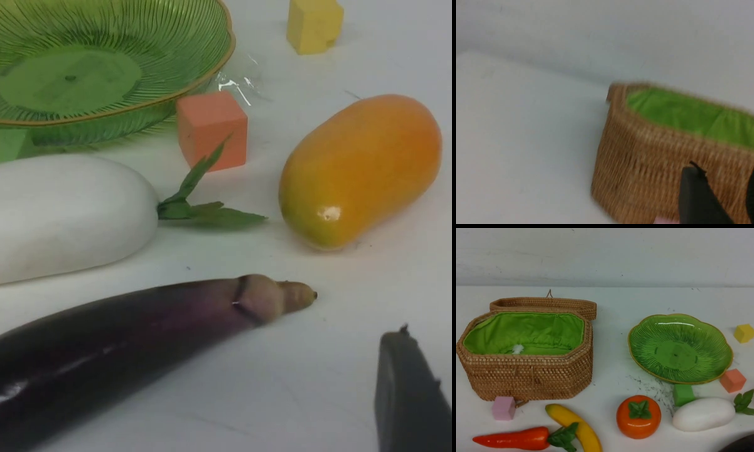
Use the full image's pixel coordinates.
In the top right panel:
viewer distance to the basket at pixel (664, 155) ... 32 centimetres
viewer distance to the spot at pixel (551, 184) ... 41 centimetres
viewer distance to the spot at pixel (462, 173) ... 39 centimetres
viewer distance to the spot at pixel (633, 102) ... 45 centimetres
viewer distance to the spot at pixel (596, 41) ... 71 centimetres
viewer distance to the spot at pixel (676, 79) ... 73 centimetres
